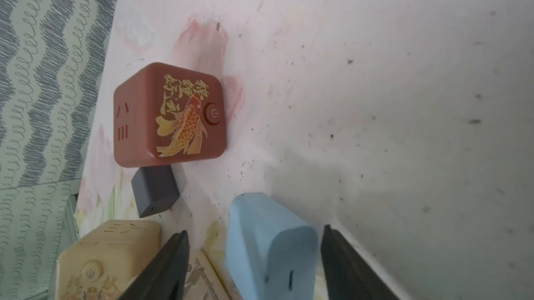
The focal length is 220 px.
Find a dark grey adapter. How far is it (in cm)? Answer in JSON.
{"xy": [154, 195], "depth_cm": 18.5}
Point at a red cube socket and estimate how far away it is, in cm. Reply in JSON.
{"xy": [169, 112], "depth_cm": 12.9}
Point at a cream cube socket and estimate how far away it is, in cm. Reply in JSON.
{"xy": [109, 258], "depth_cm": 16.3}
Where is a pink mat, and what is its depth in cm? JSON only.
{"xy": [382, 61], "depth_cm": 9.9}
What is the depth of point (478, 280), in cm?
7.6
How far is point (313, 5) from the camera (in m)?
0.122
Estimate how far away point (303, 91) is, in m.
0.124
